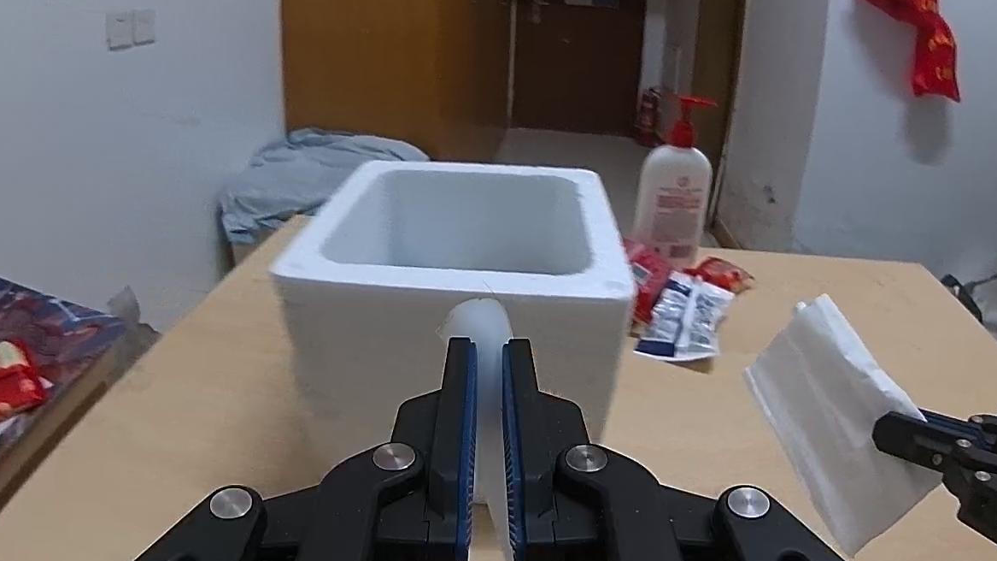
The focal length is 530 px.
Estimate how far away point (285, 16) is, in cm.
170.0
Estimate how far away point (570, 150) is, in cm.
377.0
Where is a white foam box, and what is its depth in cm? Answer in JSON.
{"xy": [408, 242], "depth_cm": 40.1}
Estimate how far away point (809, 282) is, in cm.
55.8
